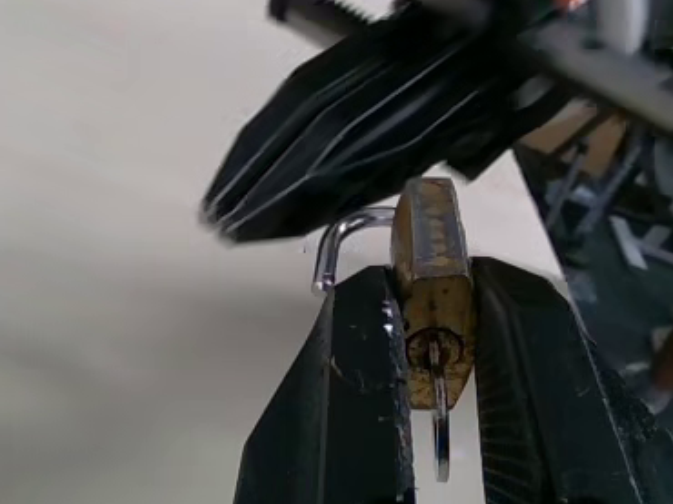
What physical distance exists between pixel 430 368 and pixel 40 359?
161 millimetres

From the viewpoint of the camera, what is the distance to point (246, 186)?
127 millimetres

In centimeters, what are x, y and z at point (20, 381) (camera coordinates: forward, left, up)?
(21.2, 9.1, -3.8)

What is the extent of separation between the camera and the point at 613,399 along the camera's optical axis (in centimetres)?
6.8

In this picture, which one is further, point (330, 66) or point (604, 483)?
point (330, 66)

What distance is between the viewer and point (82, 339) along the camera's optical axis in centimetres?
23.1

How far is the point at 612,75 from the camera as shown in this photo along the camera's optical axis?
0.143 m

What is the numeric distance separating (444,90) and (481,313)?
0.072 m

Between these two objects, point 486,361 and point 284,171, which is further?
point 284,171

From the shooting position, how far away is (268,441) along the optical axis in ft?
0.221

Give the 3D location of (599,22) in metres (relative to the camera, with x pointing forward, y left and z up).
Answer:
(0.166, -0.063, 0.055)

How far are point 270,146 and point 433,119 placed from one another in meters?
0.035

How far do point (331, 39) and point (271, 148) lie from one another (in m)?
0.066

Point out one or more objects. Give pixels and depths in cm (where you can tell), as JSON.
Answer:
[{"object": "brass padlock", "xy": [431, 301], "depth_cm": 9.4}, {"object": "key", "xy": [439, 430]}]

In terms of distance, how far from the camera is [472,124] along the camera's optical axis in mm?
157

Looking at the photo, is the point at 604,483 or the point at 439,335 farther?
the point at 439,335

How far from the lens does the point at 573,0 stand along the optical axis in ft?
0.514

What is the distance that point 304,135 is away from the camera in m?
0.132
